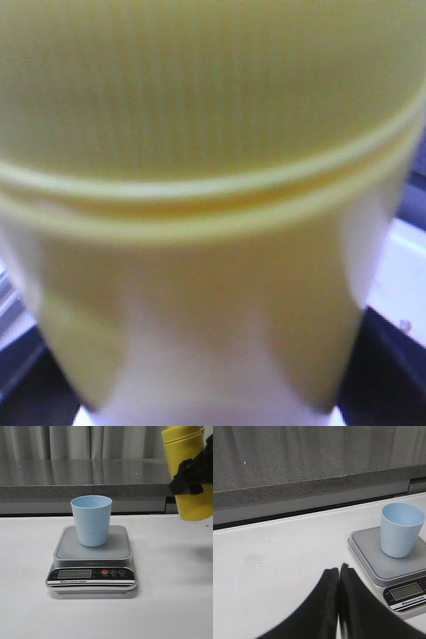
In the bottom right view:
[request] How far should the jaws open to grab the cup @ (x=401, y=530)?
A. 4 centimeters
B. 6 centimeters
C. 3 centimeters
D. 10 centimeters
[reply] B
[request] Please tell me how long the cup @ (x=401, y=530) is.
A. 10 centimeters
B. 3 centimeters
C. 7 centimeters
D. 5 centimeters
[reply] A
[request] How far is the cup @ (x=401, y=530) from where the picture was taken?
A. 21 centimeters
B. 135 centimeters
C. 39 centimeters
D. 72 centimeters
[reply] C
